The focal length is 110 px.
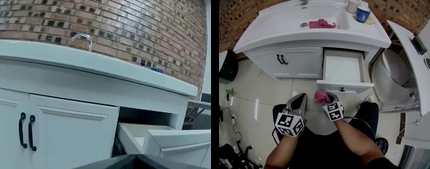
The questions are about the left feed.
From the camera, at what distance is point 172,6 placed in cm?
91.9

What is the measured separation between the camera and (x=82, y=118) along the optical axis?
33.6cm

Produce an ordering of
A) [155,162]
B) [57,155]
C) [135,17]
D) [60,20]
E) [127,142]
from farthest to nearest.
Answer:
[135,17] → [60,20] → [57,155] → [127,142] → [155,162]

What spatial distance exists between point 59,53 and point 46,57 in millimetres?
36

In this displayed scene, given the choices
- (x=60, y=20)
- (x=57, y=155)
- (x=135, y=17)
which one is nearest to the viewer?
(x=57, y=155)

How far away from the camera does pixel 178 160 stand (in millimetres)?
164

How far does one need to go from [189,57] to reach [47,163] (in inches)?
57.14

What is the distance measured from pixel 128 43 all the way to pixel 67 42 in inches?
18.55

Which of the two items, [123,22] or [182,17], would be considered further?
[182,17]

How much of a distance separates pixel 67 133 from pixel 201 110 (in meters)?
1.212

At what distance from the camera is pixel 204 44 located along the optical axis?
3.250 feet

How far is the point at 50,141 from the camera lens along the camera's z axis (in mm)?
320

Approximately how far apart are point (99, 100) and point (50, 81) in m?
0.163

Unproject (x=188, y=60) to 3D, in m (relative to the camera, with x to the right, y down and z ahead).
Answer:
(0.895, -0.300, 0.945)

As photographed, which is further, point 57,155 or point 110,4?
point 110,4

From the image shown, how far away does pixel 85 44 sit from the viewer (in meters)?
0.802

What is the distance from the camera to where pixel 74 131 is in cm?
33.3

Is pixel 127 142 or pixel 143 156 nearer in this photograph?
pixel 143 156

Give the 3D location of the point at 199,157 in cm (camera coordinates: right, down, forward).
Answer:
(25.7, 20.4, 17.8)

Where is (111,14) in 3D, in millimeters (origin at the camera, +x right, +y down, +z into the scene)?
(24, -587, 828)

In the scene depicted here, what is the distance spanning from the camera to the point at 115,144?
0.350m

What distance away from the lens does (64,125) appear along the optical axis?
1.079 ft

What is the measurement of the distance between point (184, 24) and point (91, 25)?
1034mm
